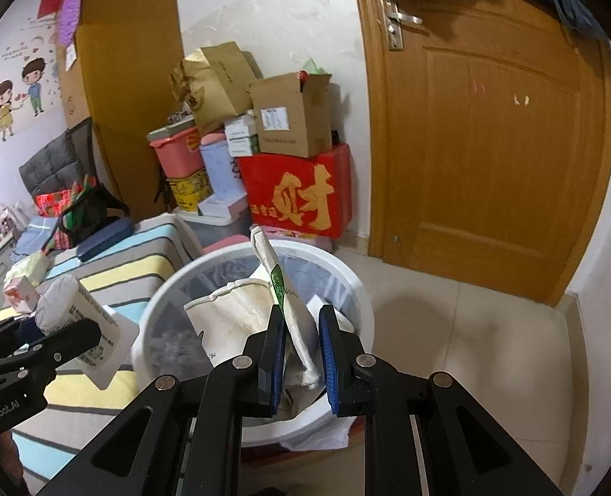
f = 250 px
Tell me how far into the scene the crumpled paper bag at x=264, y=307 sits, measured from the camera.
The depth is 12.5 centimetres.
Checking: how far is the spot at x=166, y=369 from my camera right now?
It's 19.9 centimetres away.
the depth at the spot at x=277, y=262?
Its depth is about 11.4 centimetres.
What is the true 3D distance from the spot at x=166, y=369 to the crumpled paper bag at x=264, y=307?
That's roughly 16.2 centimetres.
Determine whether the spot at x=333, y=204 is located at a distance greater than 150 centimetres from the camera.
nope
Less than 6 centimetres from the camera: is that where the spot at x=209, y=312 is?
nope
